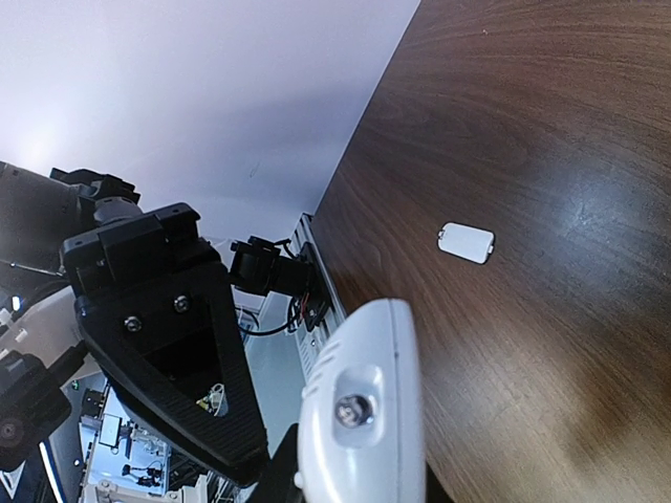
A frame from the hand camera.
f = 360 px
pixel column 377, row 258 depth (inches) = 17
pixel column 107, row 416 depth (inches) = 113
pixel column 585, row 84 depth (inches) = 9
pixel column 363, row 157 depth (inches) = 23
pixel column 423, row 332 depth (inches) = 13
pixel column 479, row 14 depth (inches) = 15
